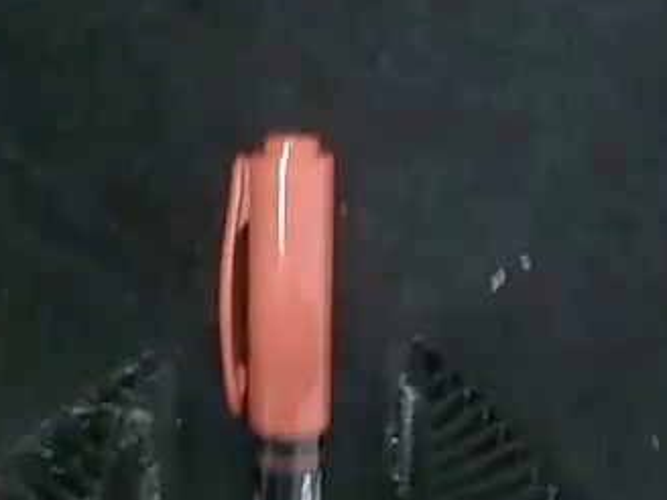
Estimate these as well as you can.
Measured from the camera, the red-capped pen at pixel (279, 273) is 4.9 inches away.
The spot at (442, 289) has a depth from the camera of 5.6 inches.
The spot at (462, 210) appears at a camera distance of 5.5 inches.
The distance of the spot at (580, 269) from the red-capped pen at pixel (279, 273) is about 2.0 inches.
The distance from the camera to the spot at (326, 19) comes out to 5.1 inches.
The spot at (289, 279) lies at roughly 4.9 inches from the camera.
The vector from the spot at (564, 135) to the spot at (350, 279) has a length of 1.5 inches.
